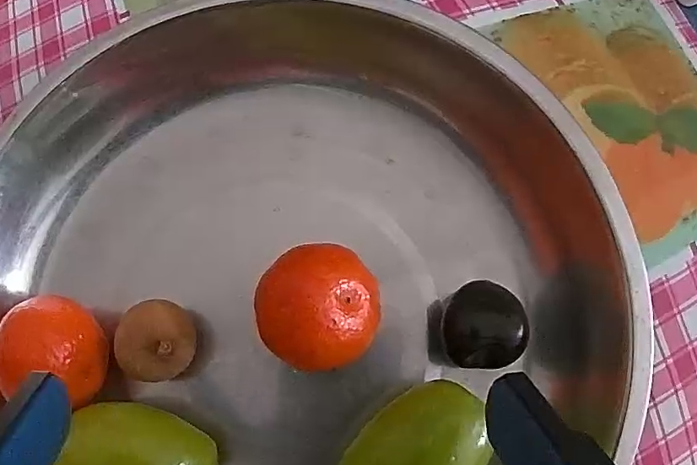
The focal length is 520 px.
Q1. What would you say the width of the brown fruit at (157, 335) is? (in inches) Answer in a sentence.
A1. I'd put it at 1.0 inches.

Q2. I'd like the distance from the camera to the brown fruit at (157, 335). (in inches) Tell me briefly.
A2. 6.0 inches from the camera.

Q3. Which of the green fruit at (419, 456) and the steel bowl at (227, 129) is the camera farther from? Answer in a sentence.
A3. The steel bowl is further away.

